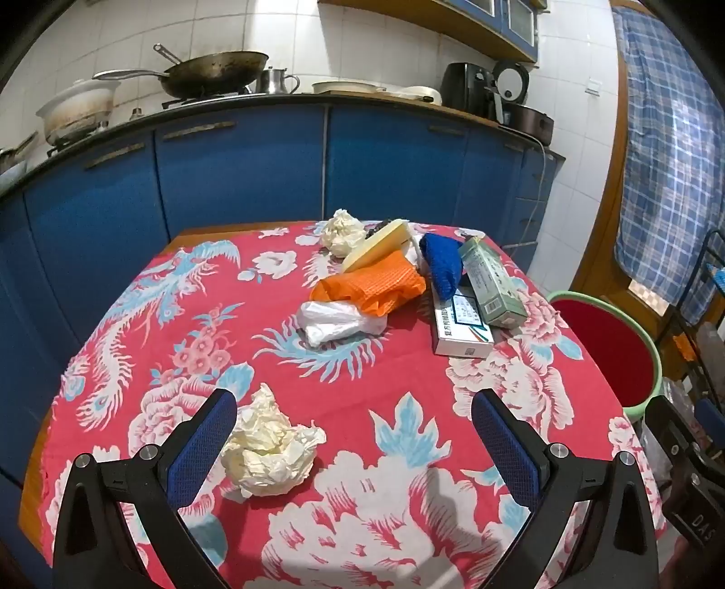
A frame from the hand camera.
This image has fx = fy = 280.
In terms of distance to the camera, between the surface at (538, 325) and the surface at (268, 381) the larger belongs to the surface at (538, 325).
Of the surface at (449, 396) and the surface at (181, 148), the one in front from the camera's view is the surface at (449, 396).
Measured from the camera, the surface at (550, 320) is 273 mm away.
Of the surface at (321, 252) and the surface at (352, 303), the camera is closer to the surface at (352, 303).
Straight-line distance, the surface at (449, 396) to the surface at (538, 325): 156 mm.
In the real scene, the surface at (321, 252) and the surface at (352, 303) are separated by 159 mm, point to point.
